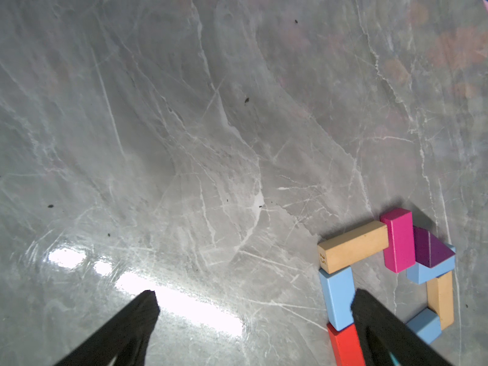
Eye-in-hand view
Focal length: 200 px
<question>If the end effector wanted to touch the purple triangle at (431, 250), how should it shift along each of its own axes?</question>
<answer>It's 0.181 meters right, 0.068 meters down and 0.101 meters forward.</answer>
